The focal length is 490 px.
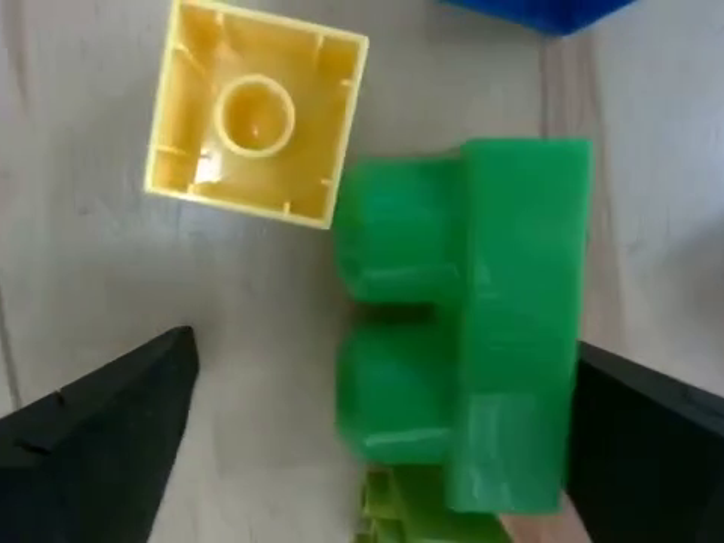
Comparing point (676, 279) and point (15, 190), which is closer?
point (15, 190)

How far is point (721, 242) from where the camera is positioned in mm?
117

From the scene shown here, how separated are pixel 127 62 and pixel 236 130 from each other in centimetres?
3.4

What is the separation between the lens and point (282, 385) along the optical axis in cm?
10.8

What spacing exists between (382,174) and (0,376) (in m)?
0.092

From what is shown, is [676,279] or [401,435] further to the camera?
[676,279]

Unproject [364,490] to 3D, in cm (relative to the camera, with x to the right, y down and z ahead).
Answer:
(0.0, 5.1, 11.5)

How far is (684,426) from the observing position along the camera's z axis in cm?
6.8

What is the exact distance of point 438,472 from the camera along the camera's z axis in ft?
0.317

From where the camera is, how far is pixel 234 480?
11.1 centimetres

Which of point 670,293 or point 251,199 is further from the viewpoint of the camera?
point 670,293

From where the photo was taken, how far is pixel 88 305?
9.9 centimetres

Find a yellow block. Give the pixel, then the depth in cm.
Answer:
[254, 112], 8.0 cm

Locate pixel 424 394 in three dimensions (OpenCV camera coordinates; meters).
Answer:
(0.011, 0.021, 0.086)

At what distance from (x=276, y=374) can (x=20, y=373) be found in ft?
0.182

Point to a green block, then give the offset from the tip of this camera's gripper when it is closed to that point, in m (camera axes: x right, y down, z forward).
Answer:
[480, 326], offset (0.018, -0.009, -0.030)

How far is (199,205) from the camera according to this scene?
99mm

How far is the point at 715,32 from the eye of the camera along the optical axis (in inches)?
4.27

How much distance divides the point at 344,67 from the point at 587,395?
0.222 feet
